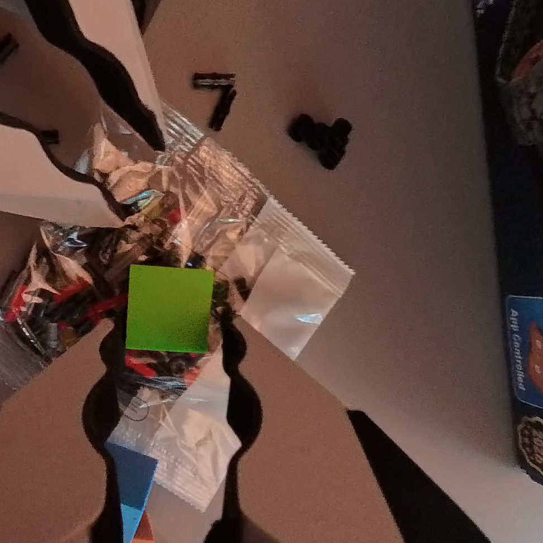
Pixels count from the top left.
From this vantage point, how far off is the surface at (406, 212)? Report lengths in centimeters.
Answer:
23.3 centimeters.
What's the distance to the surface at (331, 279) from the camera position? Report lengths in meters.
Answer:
0.214 meters.
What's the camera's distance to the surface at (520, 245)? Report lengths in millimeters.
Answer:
232 millimeters.
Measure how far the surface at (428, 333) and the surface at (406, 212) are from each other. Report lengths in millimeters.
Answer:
58 millimeters.
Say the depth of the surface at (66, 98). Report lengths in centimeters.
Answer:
17.8 centimeters.
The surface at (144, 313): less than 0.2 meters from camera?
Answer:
Yes.
